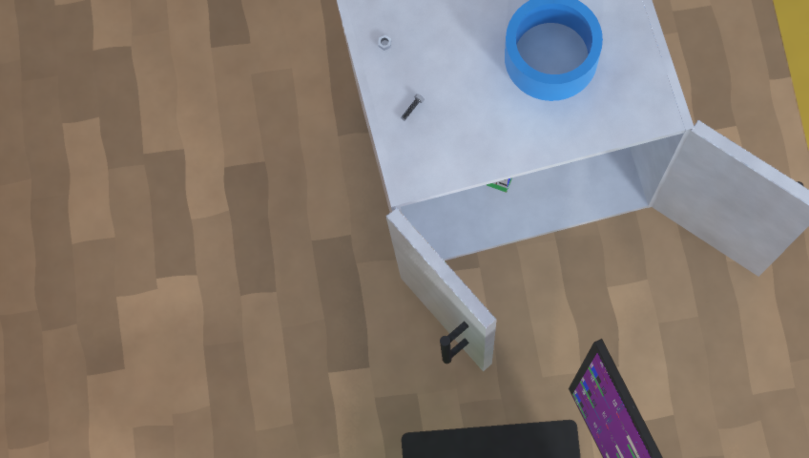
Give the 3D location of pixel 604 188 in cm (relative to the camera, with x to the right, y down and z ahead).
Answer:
(24.5, -5.0, 159.8)

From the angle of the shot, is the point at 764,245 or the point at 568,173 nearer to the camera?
the point at 764,245

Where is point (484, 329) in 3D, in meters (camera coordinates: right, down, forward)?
(0.079, 0.100, 1.291)

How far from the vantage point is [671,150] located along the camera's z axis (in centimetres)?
139.8

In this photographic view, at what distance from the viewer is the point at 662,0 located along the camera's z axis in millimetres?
1667

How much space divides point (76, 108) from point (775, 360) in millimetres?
923

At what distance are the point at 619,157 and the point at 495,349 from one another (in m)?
0.284

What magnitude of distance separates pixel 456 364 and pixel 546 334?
114 millimetres

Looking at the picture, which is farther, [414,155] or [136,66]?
[136,66]

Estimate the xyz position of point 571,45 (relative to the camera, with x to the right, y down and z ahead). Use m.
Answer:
(0.173, -0.190, 1.344)

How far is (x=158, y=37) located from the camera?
1688 mm

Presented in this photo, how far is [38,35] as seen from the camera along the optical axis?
5.567ft

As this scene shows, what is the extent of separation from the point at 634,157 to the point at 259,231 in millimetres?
471

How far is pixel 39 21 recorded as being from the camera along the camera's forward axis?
1702 mm

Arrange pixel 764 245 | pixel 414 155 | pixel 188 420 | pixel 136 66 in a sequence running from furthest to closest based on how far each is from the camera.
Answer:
pixel 136 66, pixel 188 420, pixel 764 245, pixel 414 155

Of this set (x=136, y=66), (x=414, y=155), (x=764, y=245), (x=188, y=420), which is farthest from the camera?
(x=136, y=66)

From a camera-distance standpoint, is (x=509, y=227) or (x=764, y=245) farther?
(x=509, y=227)

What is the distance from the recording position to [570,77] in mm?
1284

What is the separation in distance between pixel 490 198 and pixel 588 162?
0.423 ft

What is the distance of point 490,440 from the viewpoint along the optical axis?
1537 mm

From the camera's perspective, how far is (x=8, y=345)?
1.595m

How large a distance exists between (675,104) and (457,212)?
0.364 m

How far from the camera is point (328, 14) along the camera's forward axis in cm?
168.4
